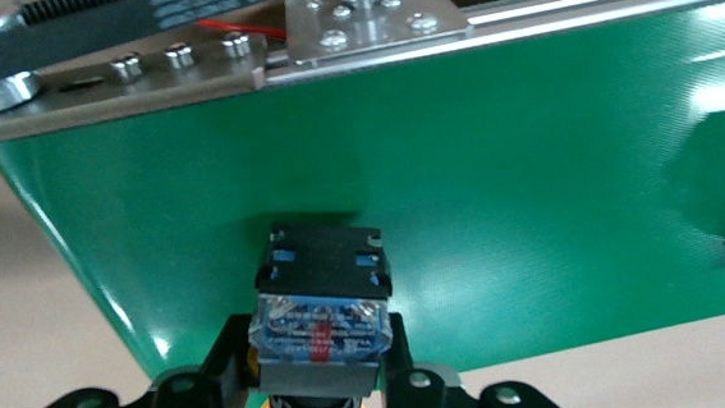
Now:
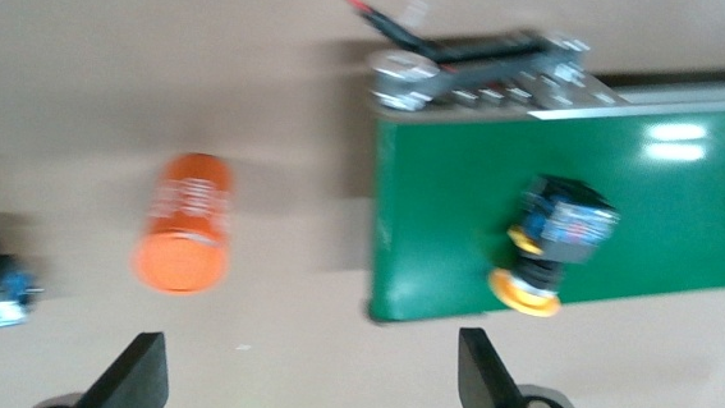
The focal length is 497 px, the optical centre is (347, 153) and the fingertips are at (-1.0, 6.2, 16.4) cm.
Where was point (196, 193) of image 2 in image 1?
out of view
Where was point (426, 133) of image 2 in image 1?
[60, 149]
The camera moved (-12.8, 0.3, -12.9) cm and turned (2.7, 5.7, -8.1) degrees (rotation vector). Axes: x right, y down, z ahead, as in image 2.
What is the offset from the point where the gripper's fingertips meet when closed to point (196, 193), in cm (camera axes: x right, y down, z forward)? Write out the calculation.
Same point in image 1: out of view, so can't triangulate
Estimated depth ≈ 28.5 cm
Right of the camera = (x − centre x) × depth ÷ focal length = (196 − 347) × 28.5 ÷ 497 = -8.7 cm
Down from the camera = (y − centre y) × depth ÷ focal length = (193 − 153) × 28.5 ÷ 497 = 2.3 cm
Offset = (right, down, depth) − fingertips = (-8.7, 2.3, 28.5) − (-1.0, 6.2, 16.4) = (-7.7, -3.9, 12.1) cm
Between the fingers? no
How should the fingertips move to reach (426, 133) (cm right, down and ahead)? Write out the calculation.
Same point in image 1: (60, 149)
Lens distortion: small
With the camera's turn undone = (60, 149) rotated by (-2.7, -5.7, 8.1) degrees = (-8, 126)
Shift in x = -8 − 426 = -434 px
Pixels from centre = -8 − 347 = -355 px
Depth = (focal length × move right − pixels from centre × move ahead) ÷ shift = (497 × (-12.8) − (-355) × (-12.9)) ÷ (-434) = (-6361.6 − 4579.5) ÷ (-434) = -10941.1 ÷ (-434) = 25.2 cm
Right of the camera = (x − centre x) × depth ÷ focal length = (426 − 347) × 25.2 ÷ 497 = 4.0 cm
Down from the camera = (y − centre y) × depth ÷ focal length = (133 − 153) × 25.2 ÷ 497 = -1.0 cm
Offset = (right, down, depth) − fingertips = (4.0, -1.0, 25.2) − (-1.0, 6.2, 16.4) = (5.0, -7.2, 8.8) cm
Between the fingers? no
